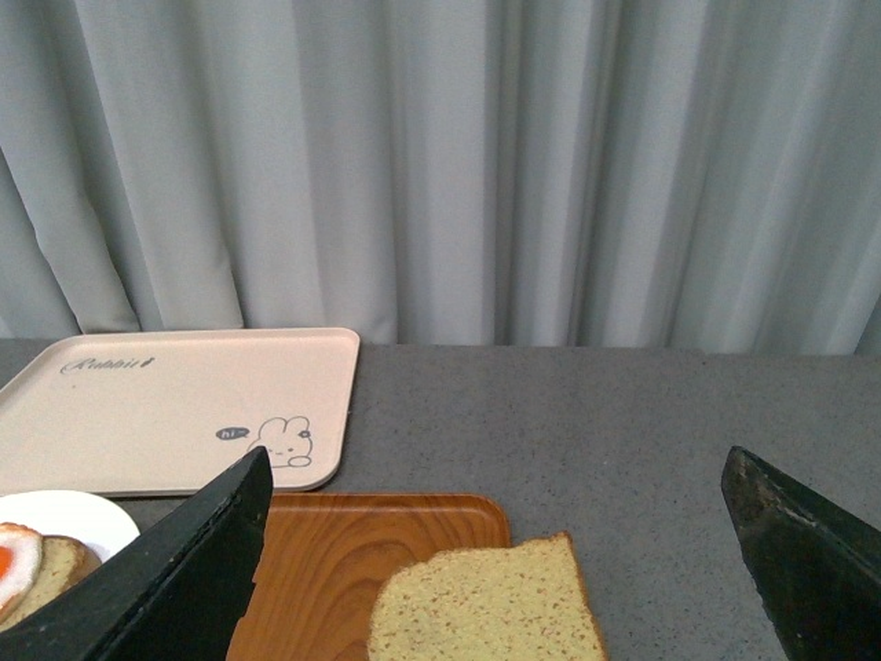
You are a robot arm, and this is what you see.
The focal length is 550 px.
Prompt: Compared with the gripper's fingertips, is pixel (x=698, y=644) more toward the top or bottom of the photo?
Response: bottom

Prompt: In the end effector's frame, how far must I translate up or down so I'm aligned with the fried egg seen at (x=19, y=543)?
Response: 0.241 m down

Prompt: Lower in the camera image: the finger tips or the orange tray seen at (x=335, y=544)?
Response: the orange tray seen at (x=335, y=544)

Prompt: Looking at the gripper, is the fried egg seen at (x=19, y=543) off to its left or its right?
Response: left

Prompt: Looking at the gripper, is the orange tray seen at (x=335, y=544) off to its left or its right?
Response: left

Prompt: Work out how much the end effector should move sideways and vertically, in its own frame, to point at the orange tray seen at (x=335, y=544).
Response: 0.091 m left and 0.284 m down

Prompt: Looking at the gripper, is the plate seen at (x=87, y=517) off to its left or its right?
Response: left

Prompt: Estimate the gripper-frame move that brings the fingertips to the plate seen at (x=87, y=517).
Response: 0.285 m left, 0.265 m down and 0.220 m forward

